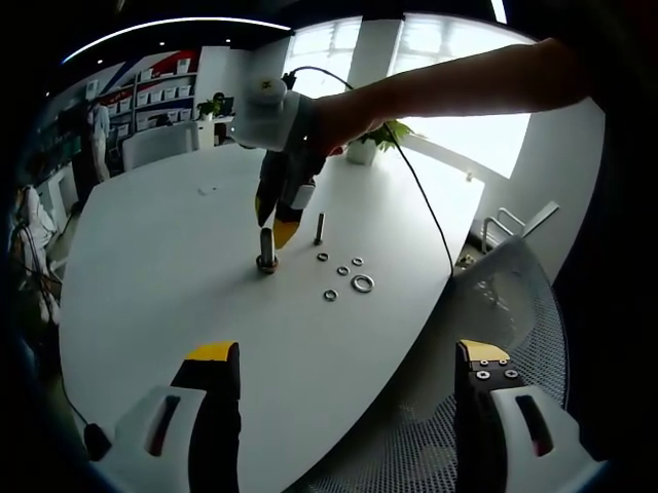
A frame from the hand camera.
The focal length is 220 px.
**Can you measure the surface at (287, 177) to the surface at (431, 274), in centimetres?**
Somewhere around 30.3 centimetres.

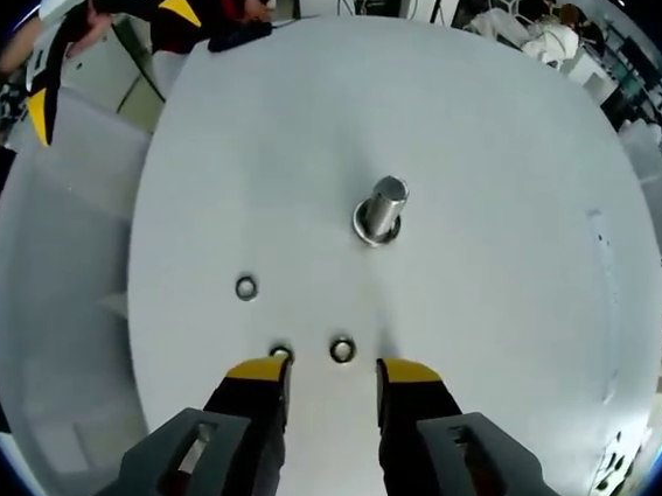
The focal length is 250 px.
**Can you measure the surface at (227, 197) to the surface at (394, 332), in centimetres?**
Somewhere around 17.4 centimetres.

